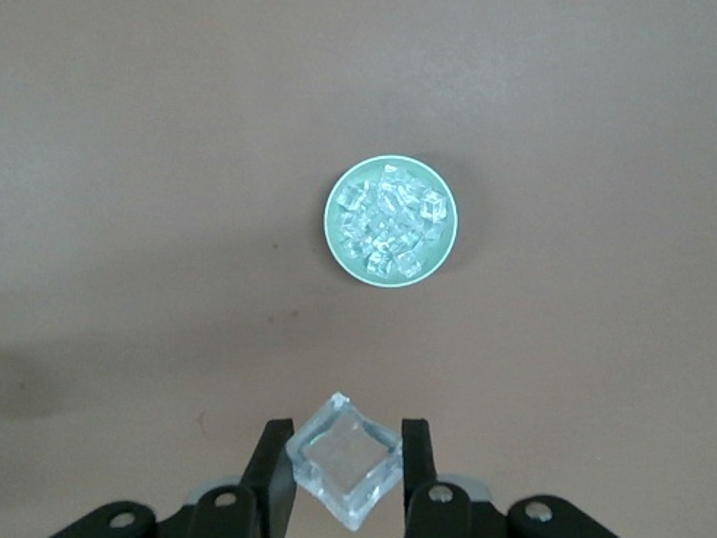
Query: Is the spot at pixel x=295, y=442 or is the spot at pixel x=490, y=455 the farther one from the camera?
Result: The spot at pixel x=490, y=455.
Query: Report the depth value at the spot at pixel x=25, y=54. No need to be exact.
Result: 59 centimeters.
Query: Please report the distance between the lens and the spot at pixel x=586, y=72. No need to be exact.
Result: 57 centimeters.
